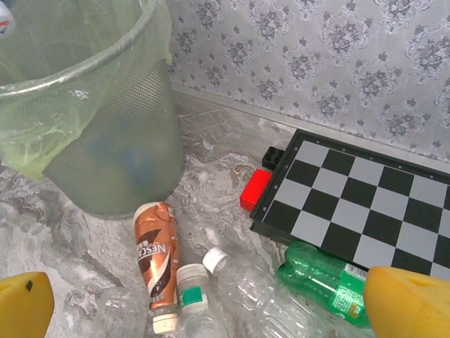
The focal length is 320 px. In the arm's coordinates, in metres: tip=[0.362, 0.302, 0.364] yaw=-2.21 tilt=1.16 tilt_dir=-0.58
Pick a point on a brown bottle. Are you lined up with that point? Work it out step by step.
Brown bottle: at (154, 258)
Spot straight below the gripper: below the picture
Error right in the picture: about -0.109 m
Error up in the picture: about 0.141 m
Picture right, in the arm's axes = (cos(yaw), sin(yaw)) = (cos(-2.21), sin(-2.21)) = (-0.597, -0.803)
Picture up, in the arm's axes = (-sin(yaw), cos(yaw)) = (0.803, -0.597)
Move = error right * picture right + error up * picture up = -0.109 * (-0.597, -0.803) + 0.141 * (0.803, -0.597) = (0.178, 0.003) m
Target = tip + move = (0.362, 0.302) + (0.178, 0.003) = (0.540, 0.305) m
Length of the move = sqrt(0.178^2 + 0.003^2) = 0.178 m
Lined up (within 0.02 m)? 0.178 >= 0.02, so no
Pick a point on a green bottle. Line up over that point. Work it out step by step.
Green bottle: at (322, 277)
Spot straight below the gripper: below the picture
Error right in the picture: about 0.092 m
Error up in the picture: about 0.104 m
Picture right, in the arm's axes = (cos(yaw), sin(yaw)) = (cos(-2.21), sin(-2.21)) = (-0.597, -0.803)
Picture up, in the arm's axes = (-sin(yaw), cos(yaw)) = (0.803, -0.597)
Move = error right * picture right + error up * picture up = 0.092 * (-0.597, -0.803) + 0.104 * (0.803, -0.597) = (0.029, -0.136) m
Target = tip + move = (0.362, 0.302) + (0.029, -0.136) = (0.391, 0.166) m
Length of the move = sqrt(0.029^2 + (-0.136)^2) = 0.139 m
Already lined up (within 0.02 m)? 0.139 >= 0.02, so no
